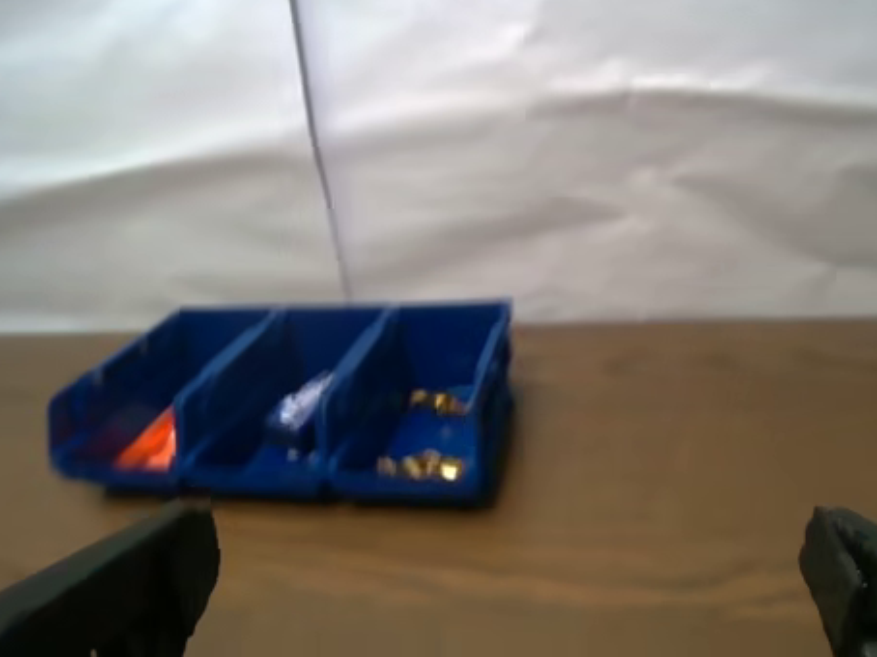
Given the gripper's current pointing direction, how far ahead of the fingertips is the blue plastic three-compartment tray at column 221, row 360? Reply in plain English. That'd be 11.7 in.
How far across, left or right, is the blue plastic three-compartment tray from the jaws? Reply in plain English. 8.4 in to the left to line up with the blue plastic three-compartment tray.
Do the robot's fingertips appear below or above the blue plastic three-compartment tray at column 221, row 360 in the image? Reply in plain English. The robot's fingertips appear below the blue plastic three-compartment tray at column 221, row 360 in the image.
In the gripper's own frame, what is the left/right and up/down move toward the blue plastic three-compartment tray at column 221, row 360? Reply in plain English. The sideways and vertical offset from the gripper's axis to the blue plastic three-compartment tray at column 221, row 360 is 8.4 in to the left and 6.5 in down.
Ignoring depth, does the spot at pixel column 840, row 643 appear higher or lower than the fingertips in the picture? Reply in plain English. The spot at pixel column 840, row 643 is lower in the picture.
